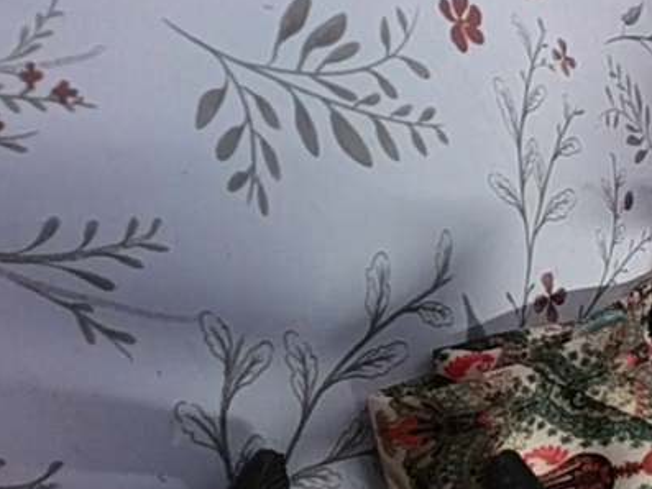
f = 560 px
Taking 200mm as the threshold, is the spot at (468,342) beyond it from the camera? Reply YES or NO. NO
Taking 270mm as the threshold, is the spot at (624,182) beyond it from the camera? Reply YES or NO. NO
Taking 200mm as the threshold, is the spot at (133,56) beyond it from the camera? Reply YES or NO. NO
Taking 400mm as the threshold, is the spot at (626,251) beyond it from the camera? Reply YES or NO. NO
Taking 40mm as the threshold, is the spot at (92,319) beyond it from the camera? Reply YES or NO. YES
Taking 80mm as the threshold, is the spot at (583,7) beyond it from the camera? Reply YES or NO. YES
